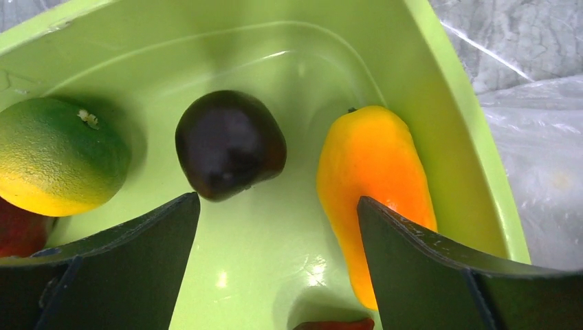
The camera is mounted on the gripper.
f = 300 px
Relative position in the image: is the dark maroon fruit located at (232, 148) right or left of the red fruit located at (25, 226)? Right
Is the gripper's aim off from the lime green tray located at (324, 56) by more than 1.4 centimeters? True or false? True
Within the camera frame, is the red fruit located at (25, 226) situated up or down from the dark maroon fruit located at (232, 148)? Down
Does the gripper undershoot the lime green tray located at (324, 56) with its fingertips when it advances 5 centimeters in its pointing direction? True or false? True
